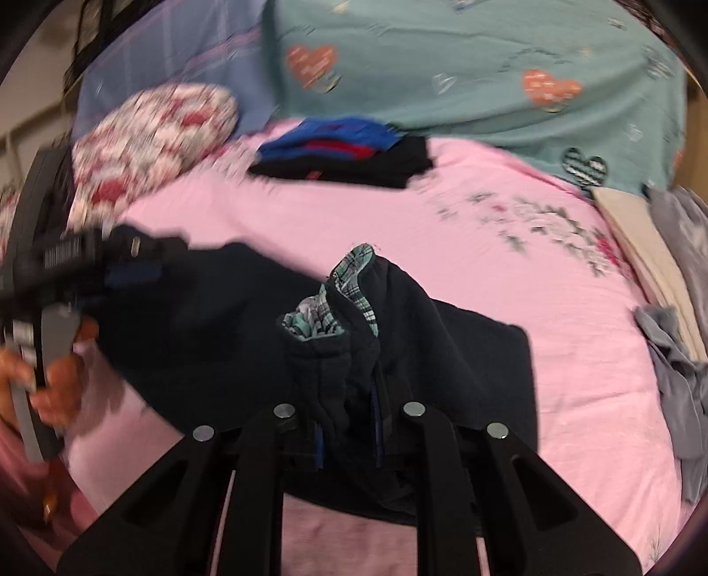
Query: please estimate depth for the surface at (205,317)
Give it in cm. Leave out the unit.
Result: 20.6
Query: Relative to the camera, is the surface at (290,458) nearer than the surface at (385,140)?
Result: Yes
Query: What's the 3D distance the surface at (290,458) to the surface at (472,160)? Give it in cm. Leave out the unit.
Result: 59.0
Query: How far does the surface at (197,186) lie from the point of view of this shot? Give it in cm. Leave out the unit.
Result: 44.1
